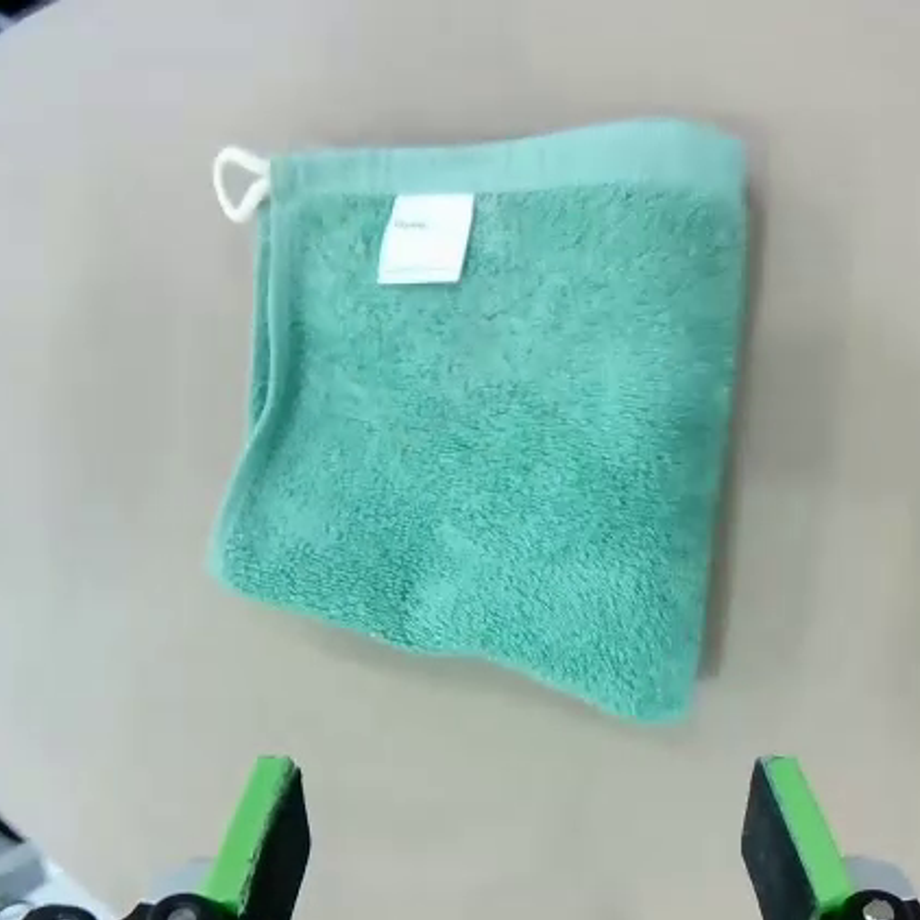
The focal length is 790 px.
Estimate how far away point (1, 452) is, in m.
0.417
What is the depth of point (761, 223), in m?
0.216
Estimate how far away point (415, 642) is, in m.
0.262
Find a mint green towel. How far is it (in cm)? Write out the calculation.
Location: (487, 415)
Edge pixels: (449, 655), (519, 141)
Span in the image = sqrt((519 - 449)**2 + (655 - 141)**2) = 519 px
Actual span ~ 16.7 cm
Distance from the camera = focal length * actual span / span in the image = 790 * 16.7 / 519 = 25.4 cm
